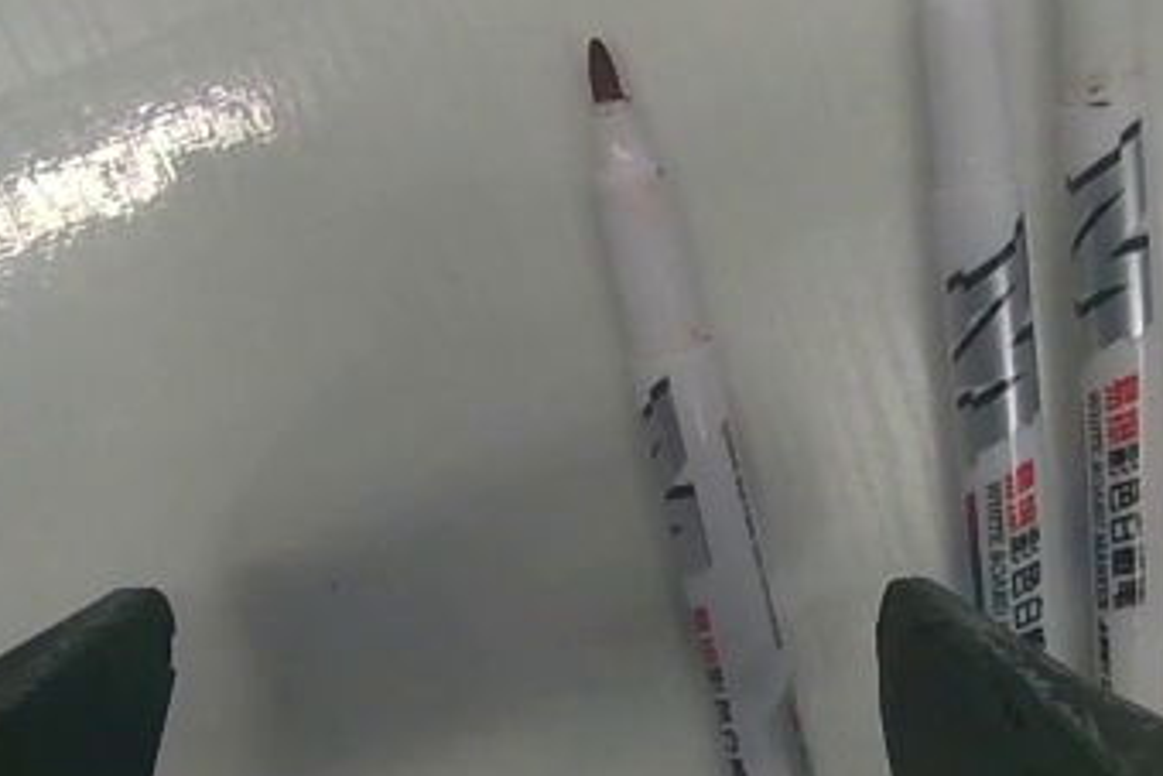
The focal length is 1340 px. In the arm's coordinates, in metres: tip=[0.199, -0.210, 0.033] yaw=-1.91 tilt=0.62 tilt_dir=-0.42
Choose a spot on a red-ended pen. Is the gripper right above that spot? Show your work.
Red-ended pen: pixel (716, 548)
Going straight down, the gripper lands at: (520, 559)
Gap right in the picture ≈ 0.024 m
Gap up in the picture ≈ 0.002 m
Picture right, in the arm's axes = (cos(yaw), sin(yaw)) = (cos(-1.91), sin(-1.91)) = (-0.333, -0.943)
Picture up, in the arm's axes = (-sin(yaw), cos(yaw)) = (0.943, -0.333)
Move = gap right × picture right + gap up × picture up = 0.024 × (-0.333, -0.943) + 0.002 × (0.943, -0.333) = (-0.006, -0.023) m
Target = tip + move = (0.199, -0.210) + (-0.006, -0.023) = (0.193, -0.233) m
Distance to move = √((-0.006)² + (-0.023)²) = 0.024 m
Lined up (within 0.02 m)? 0.024 ≥ 0.02, so no
